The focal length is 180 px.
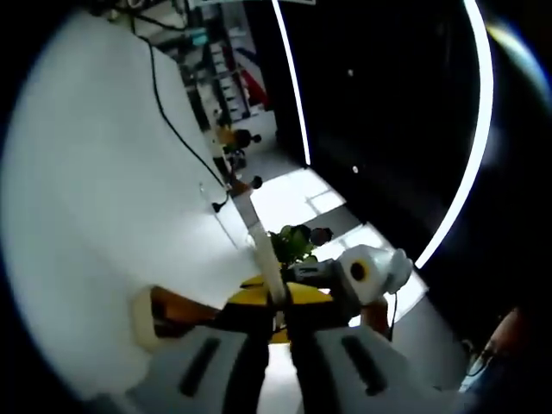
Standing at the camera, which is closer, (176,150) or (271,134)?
(176,150)

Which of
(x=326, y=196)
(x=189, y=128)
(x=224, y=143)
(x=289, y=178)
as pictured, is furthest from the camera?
(x=289, y=178)

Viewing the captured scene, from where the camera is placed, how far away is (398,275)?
6.97 inches

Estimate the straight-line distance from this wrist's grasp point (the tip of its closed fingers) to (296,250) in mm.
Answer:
978

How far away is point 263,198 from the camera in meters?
4.22

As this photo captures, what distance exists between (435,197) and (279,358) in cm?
247.0

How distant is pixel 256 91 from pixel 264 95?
258 mm

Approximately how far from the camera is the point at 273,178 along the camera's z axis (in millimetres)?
4731

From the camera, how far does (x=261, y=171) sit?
503.0cm

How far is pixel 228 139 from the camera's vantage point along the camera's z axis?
2759 mm

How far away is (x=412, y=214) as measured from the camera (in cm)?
217.9

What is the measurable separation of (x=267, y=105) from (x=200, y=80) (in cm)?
209.7

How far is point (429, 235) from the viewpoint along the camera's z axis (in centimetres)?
194.2

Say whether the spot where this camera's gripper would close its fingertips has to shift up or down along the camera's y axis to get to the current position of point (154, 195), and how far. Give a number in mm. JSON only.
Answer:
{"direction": "up", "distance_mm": 61}

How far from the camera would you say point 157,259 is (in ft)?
0.44

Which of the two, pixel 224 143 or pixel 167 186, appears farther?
pixel 224 143

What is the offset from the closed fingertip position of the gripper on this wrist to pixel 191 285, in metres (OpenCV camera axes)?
(-0.102, 0.044, 0.050)

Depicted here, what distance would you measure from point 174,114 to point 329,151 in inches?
149.36

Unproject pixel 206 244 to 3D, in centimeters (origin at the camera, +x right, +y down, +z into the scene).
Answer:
(-13.7, 7.4, 30.5)

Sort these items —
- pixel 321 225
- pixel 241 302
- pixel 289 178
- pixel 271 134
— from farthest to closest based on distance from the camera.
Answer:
1. pixel 271 134
2. pixel 289 178
3. pixel 321 225
4. pixel 241 302

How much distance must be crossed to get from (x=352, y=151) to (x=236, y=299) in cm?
340.0

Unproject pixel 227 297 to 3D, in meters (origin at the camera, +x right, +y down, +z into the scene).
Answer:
(-0.094, 0.162, 0.274)

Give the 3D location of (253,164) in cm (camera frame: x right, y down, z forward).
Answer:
(-85.8, -120.3, 533.2)

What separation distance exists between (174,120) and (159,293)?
16.32 inches

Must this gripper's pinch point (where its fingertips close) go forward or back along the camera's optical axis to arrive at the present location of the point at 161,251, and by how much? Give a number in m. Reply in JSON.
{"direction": "forward", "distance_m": 0.024}

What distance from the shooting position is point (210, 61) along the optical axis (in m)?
3.14
